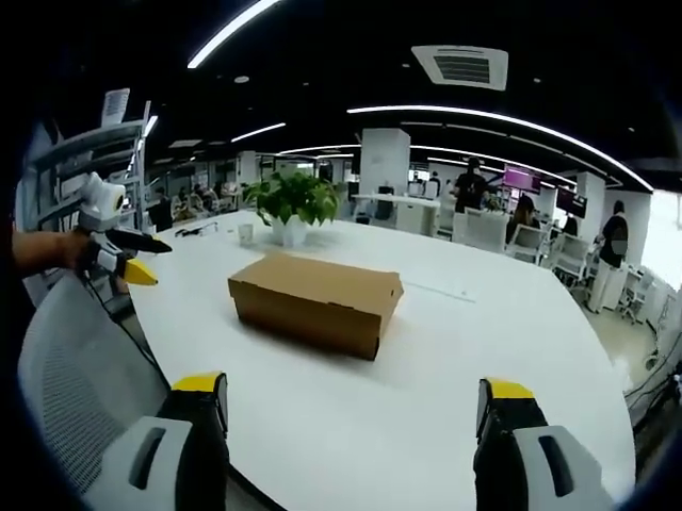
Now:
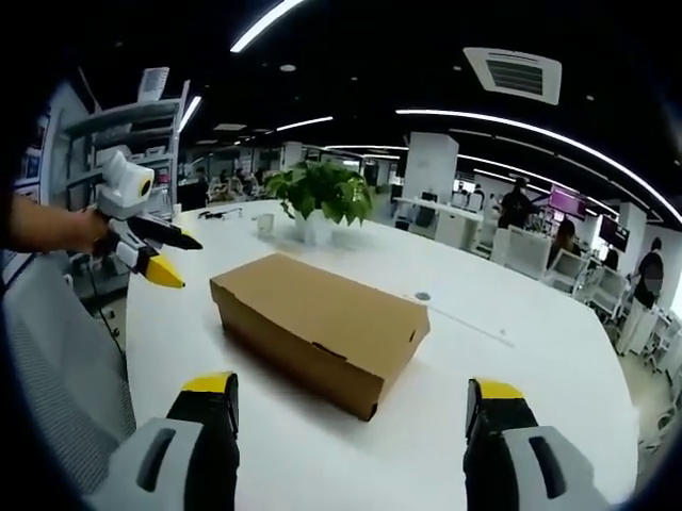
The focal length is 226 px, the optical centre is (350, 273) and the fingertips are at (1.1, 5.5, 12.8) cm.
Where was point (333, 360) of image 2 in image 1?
[341, 313]
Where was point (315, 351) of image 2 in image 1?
[327, 310]
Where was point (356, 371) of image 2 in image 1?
[360, 317]
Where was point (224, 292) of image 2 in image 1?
[244, 285]
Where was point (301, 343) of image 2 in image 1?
[314, 307]
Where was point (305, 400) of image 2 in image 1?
[321, 355]
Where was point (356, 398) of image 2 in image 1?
[362, 340]
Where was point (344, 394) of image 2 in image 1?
[351, 341]
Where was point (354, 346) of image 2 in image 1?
[355, 301]
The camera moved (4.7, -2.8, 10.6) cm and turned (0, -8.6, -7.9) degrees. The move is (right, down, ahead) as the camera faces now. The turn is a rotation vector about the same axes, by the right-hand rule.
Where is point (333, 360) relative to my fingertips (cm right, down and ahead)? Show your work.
Match in image 1: (341, 313)
Lens distortion: too large to triangulate
Depth ≈ 20.6 cm
Right of the camera ≈ -1.7 cm
Down from the camera ≈ 8.4 cm
From the fingertips = (right, down, depth) - fingertips = (-1.7, 8.4, 20.6) - (1.1, 5.5, 12.8) = (-2.8, 2.9, 7.8) cm
Between the fingers? no
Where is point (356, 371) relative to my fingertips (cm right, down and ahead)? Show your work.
Match in image 1: (360, 317)
Lens distortion: too large to triangulate
Depth ≈ 19.4 cm
Right of the camera ≈ 0.5 cm
Down from the camera ≈ 9.0 cm
From the fingertips = (right, down, depth) - fingertips = (0.5, 9.0, 19.4) - (1.1, 5.5, 12.8) = (-0.6, 3.5, 6.6) cm
Between the fingers? no
